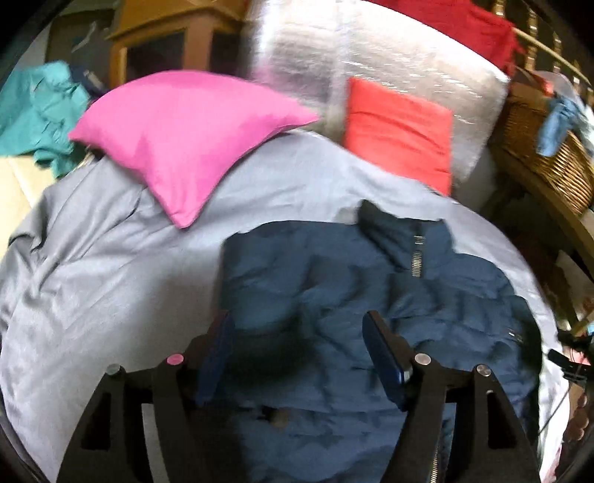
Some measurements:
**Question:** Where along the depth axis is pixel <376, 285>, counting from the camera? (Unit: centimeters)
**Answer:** 22.4 cm

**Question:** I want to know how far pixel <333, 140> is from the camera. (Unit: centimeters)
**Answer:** 78.9 cm

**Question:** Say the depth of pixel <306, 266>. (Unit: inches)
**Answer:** 9.4 in

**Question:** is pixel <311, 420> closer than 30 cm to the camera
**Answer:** yes

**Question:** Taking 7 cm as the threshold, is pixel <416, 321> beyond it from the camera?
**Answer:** yes

